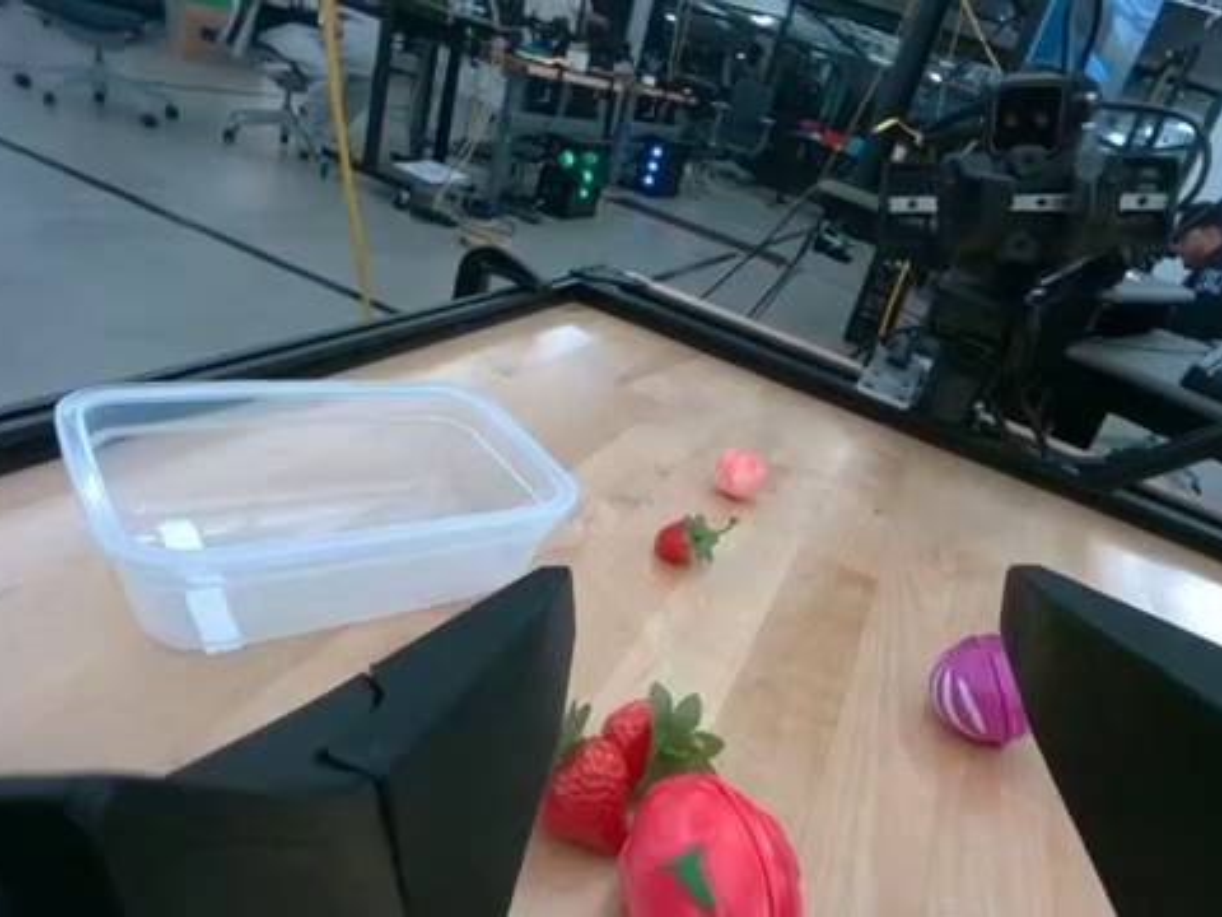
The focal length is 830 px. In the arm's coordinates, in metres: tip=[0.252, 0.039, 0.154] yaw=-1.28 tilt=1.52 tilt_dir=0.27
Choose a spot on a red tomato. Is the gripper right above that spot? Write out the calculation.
Red tomato: pixel (706, 857)
Going straight down, the gripper lands: below the image
Gap right in the image ≈ 0.022 m
Gap up in the image ≈ 0.066 m
Image right, in the arm's axes = (cos(yaw), sin(yaw)) = (cos(-1.28), sin(-1.28)) = (0.287, -0.958)
Image up, in the arm's axes = (-sin(yaw), cos(yaw)) = (0.958, 0.287)
Move = gap right × image right + gap up × image up = 0.022 × (0.287, -0.958) + 0.066 × (0.958, 0.287) = (0.070, -0.002) m
Target = tip + move = (0.252, 0.039) + (0.070, -0.002) = (0.322, 0.037) m
Length of the move = √(0.070² + (-0.002)²) = 0.070 m
Lined up (within 0.02 m)? 0.070 ≥ 0.02, so no
